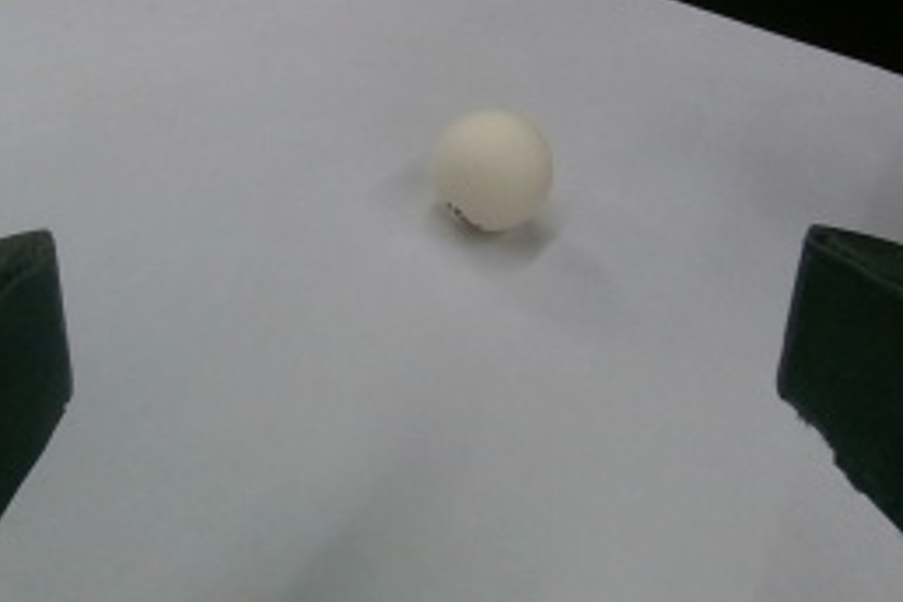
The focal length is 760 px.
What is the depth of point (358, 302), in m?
0.226
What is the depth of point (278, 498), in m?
0.172
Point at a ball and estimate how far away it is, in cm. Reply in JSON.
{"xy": [495, 169], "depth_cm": 23.6}
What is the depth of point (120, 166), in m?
0.267
